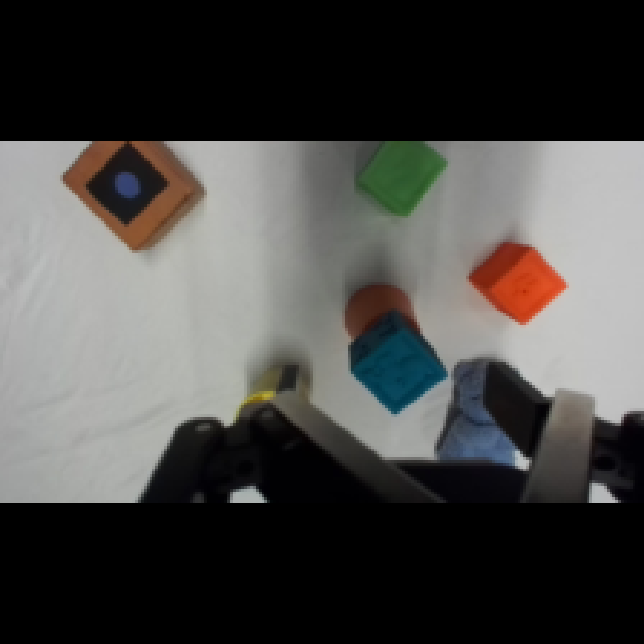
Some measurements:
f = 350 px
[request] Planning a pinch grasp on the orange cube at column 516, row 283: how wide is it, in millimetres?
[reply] about 74 millimetres
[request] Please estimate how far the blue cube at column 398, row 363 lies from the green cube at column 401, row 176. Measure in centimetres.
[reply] about 16.1 centimetres
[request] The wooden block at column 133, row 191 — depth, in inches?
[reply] about 12.5 inches
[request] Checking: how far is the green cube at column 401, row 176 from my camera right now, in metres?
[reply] about 0.298 metres
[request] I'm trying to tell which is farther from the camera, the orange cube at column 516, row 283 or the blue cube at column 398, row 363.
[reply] the orange cube
